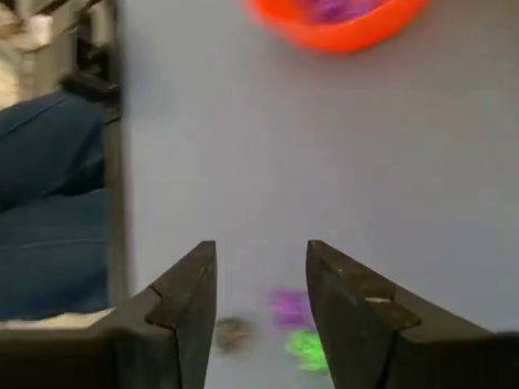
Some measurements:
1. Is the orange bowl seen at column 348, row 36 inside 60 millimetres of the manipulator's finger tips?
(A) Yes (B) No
B
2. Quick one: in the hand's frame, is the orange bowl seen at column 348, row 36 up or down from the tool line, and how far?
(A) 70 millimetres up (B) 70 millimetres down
A
